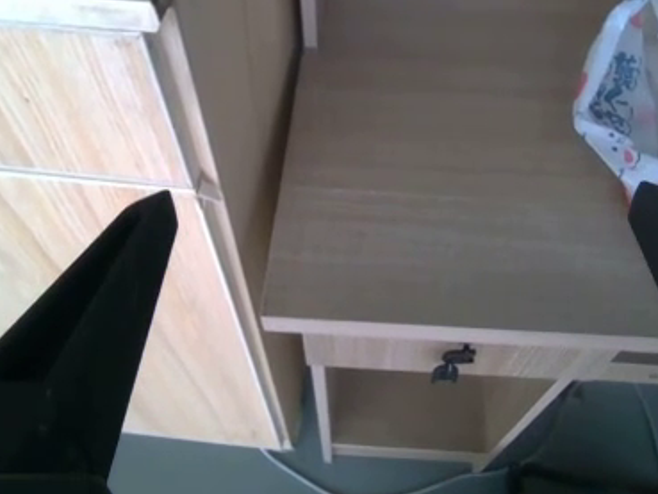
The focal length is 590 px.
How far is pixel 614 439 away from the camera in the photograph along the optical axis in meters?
1.123

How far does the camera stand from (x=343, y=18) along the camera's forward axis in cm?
68.1

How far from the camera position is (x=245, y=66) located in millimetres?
457

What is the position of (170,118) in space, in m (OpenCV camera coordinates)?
(-0.094, -0.076, 0.349)

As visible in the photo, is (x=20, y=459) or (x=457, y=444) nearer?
(x=20, y=459)

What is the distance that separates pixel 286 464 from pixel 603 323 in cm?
79.0

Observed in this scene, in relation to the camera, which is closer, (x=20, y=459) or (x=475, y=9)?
(x=20, y=459)

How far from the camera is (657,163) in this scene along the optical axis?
18.07 inches

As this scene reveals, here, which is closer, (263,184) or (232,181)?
(232,181)

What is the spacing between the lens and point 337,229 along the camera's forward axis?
0.525m

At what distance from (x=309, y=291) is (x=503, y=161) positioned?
0.769 ft

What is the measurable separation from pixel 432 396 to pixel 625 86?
0.657 meters

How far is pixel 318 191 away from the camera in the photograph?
1.796ft

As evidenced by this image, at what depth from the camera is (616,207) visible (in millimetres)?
540

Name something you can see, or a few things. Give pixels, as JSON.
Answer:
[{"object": "bag", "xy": [614, 81]}]

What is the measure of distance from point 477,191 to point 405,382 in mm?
603

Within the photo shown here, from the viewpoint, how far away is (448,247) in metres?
0.516

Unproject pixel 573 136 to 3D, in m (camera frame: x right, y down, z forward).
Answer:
(0.247, -0.112, 0.587)
